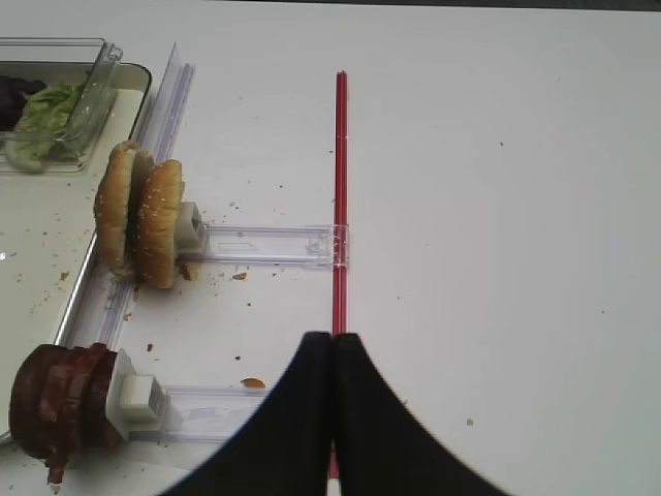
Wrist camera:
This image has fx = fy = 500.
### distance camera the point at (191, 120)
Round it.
19in

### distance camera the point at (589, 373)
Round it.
13in

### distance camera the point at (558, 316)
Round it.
14in

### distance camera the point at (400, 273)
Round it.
15in

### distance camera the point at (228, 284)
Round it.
15in

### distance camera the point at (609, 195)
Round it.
17in

